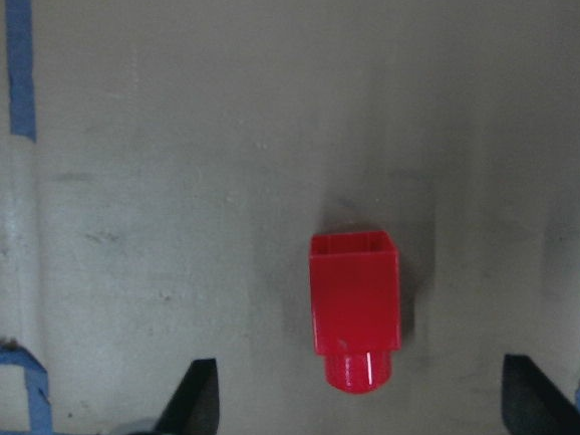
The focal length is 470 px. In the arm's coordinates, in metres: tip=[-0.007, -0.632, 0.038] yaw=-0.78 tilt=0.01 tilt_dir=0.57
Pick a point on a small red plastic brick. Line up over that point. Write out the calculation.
Small red plastic brick: at (353, 264)
Going straight down, the gripper lands at: (356, 358)
Error right in the picture ≈ -0.001 m
Error up in the picture ≈ 0.035 m
Picture right, in the arm's axes = (cos(yaw), sin(yaw)) = (cos(-0.78), sin(-0.78)) = (0.711, -0.703)
Picture up, in the arm's axes = (-sin(yaw), cos(yaw)) = (0.703, 0.711)
Move = error right * picture right + error up * picture up = -0.001 * (0.711, -0.703) + 0.035 * (0.703, 0.711) = (0.024, 0.026) m
Target = tip + move = (-0.007, -0.632) + (0.024, 0.026) = (0.017, -0.606) m
Distance to move = sqrt(0.024^2 + 0.026^2) = 0.035 m
Lined up before moving (within 0.02 m)? 0.035 >= 0.02, so no
